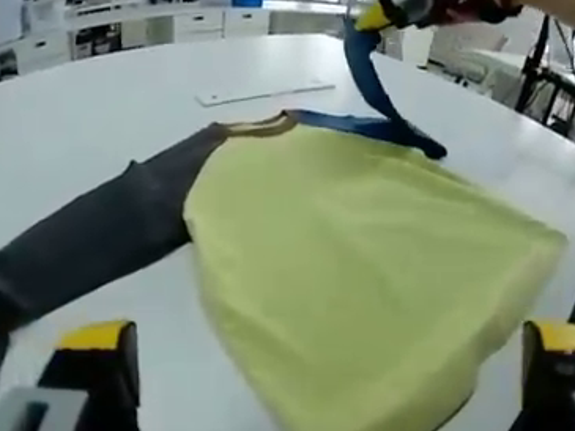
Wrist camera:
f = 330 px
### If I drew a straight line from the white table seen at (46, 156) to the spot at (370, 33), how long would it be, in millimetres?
about 466 millimetres

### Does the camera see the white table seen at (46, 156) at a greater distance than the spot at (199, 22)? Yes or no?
no

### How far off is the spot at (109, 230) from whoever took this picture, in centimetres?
about 28.4 centimetres

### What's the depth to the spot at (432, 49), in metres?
about 4.477 metres

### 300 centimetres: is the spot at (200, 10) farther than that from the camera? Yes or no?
no

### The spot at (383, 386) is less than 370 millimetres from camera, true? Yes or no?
yes

